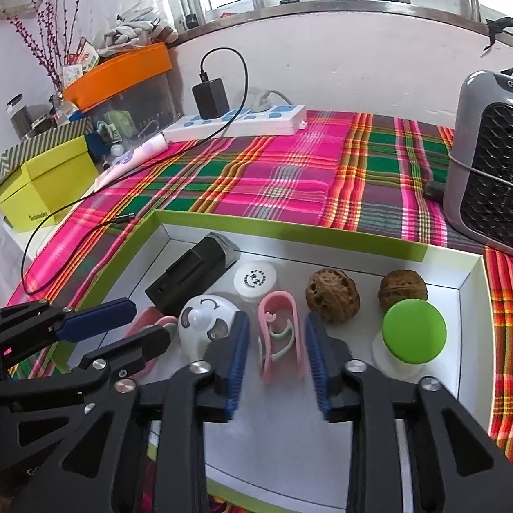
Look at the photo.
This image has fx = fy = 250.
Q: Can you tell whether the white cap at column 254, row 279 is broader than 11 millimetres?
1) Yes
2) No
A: 1
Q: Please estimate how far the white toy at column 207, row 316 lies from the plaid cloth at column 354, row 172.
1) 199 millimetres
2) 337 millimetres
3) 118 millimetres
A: 1
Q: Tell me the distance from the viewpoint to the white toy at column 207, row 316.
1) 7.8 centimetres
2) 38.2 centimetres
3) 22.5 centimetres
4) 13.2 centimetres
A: 4
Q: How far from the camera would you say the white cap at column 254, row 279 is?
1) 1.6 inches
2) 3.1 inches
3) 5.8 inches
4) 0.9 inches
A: 3
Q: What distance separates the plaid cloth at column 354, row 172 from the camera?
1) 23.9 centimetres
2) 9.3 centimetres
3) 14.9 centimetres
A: 1
